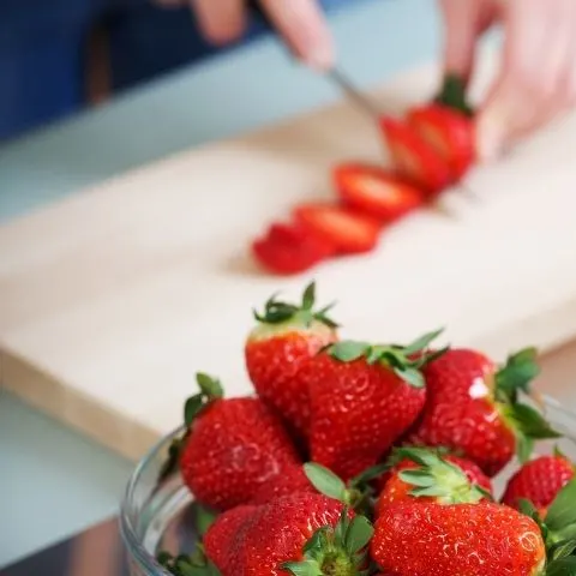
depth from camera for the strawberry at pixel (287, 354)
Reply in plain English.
Approximately 0.76 meters.
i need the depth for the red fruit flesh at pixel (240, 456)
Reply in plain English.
0.75 meters from the camera.
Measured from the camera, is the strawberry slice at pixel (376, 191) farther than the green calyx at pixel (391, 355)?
Yes
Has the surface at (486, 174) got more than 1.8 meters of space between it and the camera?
No
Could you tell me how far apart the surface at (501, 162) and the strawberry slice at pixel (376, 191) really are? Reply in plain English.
They're about 0.10 meters apart.
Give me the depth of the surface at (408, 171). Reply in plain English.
Approximately 1.24 meters.
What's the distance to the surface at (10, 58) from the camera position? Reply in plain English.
1.64 meters or so.
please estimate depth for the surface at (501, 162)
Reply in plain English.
1.26 meters.
